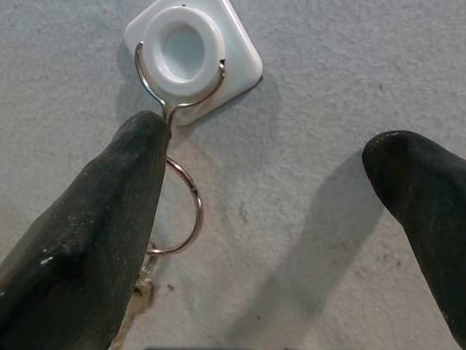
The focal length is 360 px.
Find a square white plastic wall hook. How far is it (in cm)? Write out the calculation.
Pixel: (192, 30)
Opposite edges: (148, 72), (240, 19)
Size in the image = sqrt((240 - 148)^2 + (72 - 19)^2) = 106 px
Real size ≈ 3.5 cm
Distance = focal length * real size / size in the image = 360 * 3.5 / 106 = 11.9 cm
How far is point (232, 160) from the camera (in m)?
0.126
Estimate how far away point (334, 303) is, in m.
0.126
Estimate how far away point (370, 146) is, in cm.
10.6
